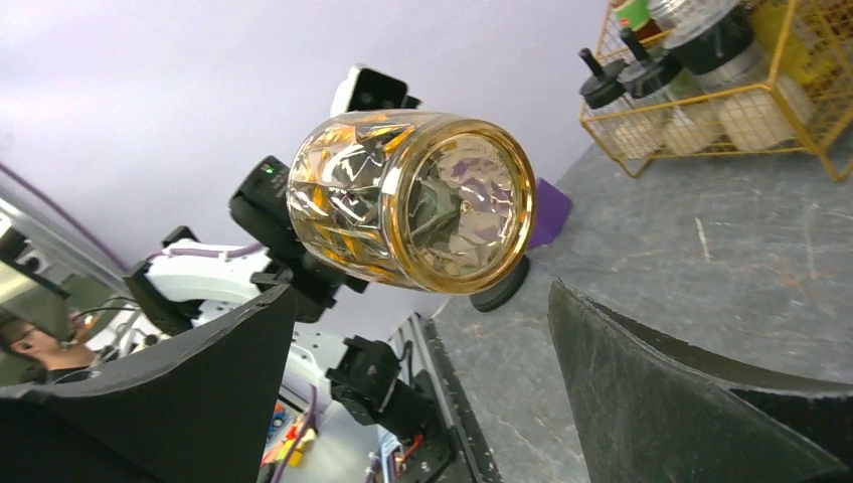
Operator: Report fingertip-to-green light at pixel (268, 170) range.
Options: 9.5 inches | 19.6 inches
Robot: 9.5 inches
